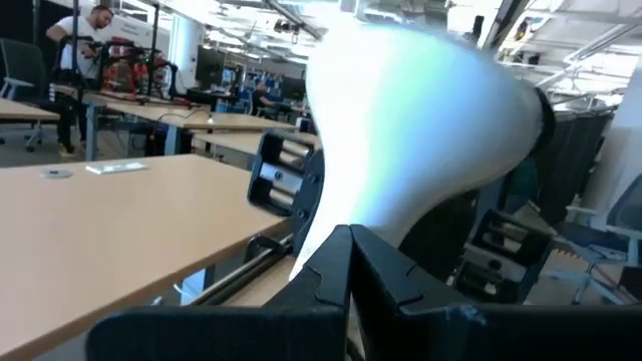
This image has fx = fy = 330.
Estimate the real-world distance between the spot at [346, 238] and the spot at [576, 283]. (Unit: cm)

355.9 cm.

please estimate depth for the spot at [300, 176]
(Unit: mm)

219 mm.

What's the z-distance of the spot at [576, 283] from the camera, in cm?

277.3 cm.

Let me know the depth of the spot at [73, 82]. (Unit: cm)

307.0 cm.

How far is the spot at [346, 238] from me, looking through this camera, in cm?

9.1 cm.

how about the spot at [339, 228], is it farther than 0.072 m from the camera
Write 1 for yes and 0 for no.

1

